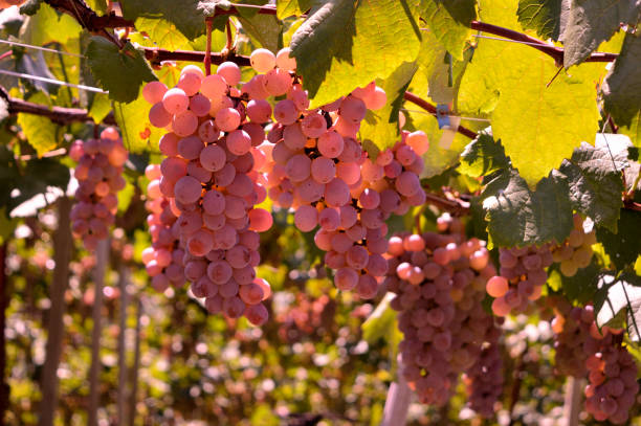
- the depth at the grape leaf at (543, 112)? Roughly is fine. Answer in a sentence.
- From where the picture was taken, the grape leaf at (543, 112) is about 0.70m away.
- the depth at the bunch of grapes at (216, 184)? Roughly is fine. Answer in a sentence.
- From where the picture was taken, the bunch of grapes at (216, 184) is about 0.70m away.
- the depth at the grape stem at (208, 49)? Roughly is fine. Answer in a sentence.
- From where the picture was taken, the grape stem at (208, 49) is about 0.70m away.
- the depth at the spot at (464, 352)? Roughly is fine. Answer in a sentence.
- From where the picture was taken, the spot at (464, 352) is about 1.03m away.
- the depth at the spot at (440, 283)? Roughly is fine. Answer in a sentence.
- From where the picture was taken, the spot at (440, 283) is about 0.99m away.
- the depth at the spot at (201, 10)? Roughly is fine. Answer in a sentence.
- From where the picture was taken, the spot at (201, 10) is about 0.67m away.
